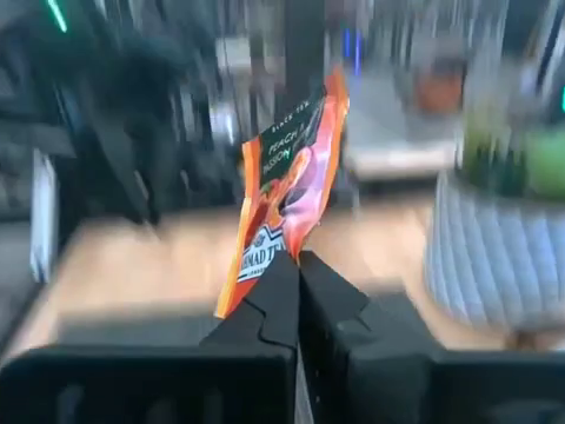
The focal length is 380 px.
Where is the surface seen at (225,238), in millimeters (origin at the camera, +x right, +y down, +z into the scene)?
(-73, 34, 487)

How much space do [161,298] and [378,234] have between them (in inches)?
10.71

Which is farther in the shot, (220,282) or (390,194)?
(390,194)

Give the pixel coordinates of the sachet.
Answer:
[286, 191]

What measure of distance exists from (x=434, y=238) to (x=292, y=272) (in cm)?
31.5

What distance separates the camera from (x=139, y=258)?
44.9 centimetres

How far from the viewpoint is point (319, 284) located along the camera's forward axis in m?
0.085

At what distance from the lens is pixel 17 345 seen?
33.4 cm

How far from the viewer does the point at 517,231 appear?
317 mm

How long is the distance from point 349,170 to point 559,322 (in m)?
0.346

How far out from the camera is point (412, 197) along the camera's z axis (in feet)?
1.899

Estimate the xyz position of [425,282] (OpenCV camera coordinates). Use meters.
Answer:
(0.144, 0.071, 0.401)

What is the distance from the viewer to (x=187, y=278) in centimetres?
41.8

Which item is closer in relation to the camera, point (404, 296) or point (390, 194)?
point (404, 296)

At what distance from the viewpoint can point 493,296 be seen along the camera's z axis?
0.351m

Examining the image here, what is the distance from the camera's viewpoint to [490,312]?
36.1cm

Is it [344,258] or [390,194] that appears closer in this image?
[344,258]

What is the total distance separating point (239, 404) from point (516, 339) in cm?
32.7
